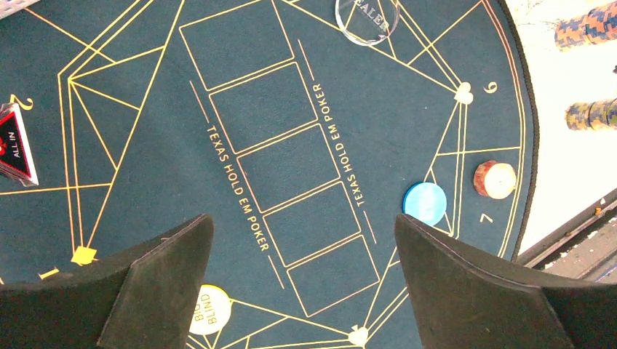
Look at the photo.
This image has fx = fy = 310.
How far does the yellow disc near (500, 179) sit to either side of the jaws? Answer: 21.1 cm right.
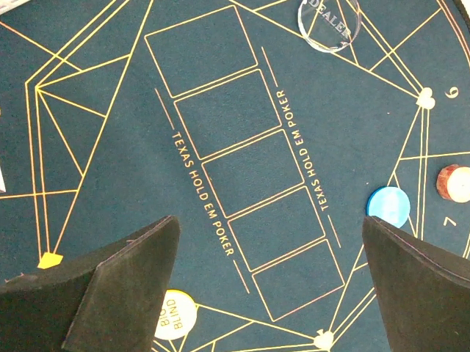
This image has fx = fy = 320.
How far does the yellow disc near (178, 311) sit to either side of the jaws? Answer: 9.5 cm left.
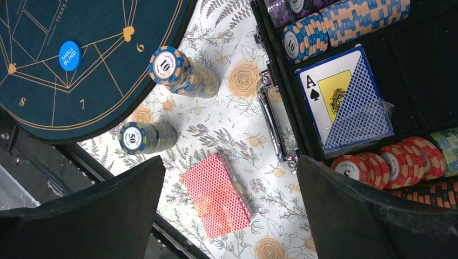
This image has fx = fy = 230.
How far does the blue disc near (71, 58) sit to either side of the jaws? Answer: 27.1 cm left.
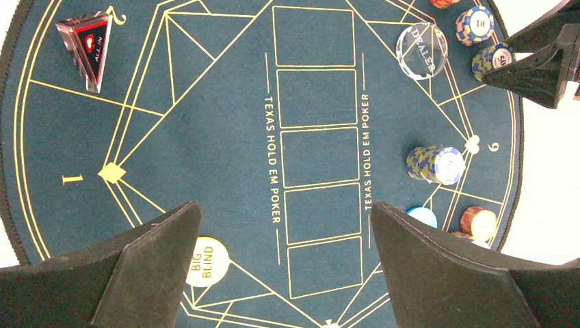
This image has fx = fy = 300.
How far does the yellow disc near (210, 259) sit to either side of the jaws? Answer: 7.9 cm left.
